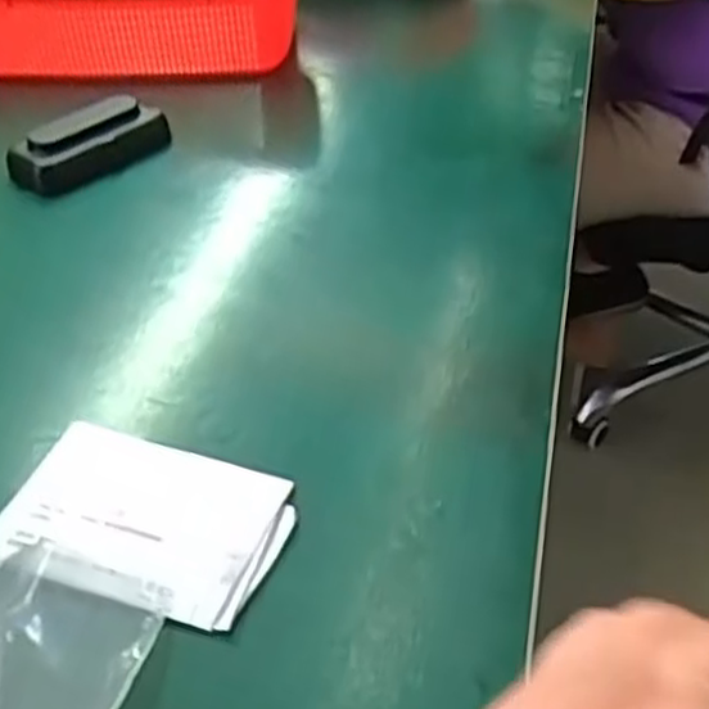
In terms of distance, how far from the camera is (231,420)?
0.431m

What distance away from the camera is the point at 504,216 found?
22.65 inches

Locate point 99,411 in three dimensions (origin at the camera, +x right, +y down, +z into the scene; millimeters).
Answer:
(-119, 27, 439)

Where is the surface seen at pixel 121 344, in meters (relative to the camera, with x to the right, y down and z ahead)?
(-0.117, -0.005, 0.473)

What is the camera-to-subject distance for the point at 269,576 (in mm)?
357

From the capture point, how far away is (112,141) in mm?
614

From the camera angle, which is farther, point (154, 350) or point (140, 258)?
point (140, 258)

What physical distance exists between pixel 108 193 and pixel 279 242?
115mm

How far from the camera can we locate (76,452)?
1.307 feet

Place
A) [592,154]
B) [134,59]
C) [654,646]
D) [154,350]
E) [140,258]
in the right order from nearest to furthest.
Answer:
[654,646] < [154,350] < [140,258] < [134,59] < [592,154]

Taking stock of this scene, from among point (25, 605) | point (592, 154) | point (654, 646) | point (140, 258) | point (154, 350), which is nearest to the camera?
point (654, 646)

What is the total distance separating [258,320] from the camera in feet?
1.619

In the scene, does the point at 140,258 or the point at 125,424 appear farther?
the point at 140,258

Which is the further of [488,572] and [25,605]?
[488,572]

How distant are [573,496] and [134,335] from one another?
1.217 metres

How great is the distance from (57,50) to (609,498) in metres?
1.176

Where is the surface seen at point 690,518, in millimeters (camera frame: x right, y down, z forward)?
(574, 280, 1589)

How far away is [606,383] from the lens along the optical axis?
1462 mm

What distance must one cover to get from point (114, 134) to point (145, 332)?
8.00 inches

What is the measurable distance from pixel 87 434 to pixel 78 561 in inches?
2.61

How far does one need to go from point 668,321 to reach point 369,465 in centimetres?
119.7

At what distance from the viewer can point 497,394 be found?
1.437 feet

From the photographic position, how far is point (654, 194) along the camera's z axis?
3.552ft
